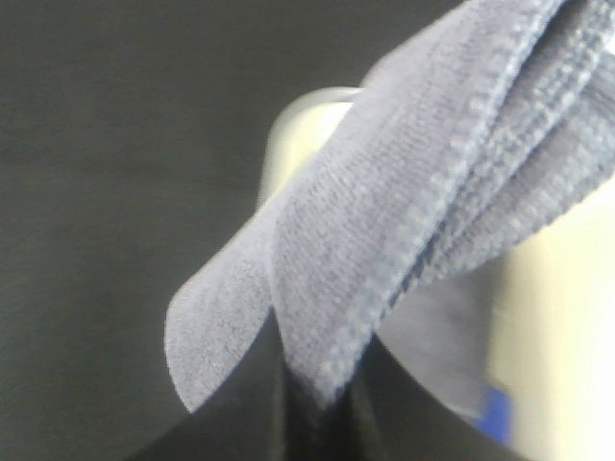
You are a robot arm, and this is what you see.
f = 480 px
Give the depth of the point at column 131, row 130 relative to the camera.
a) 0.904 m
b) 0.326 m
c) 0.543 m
c)
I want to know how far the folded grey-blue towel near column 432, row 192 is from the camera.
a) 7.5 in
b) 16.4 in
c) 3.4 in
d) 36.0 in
c)
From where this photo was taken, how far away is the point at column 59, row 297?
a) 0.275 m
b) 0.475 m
b)
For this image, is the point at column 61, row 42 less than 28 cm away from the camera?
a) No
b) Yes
a)
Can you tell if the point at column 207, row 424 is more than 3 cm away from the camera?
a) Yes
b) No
a)
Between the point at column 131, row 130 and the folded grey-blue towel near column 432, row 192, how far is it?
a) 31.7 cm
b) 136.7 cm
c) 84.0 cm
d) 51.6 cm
d)
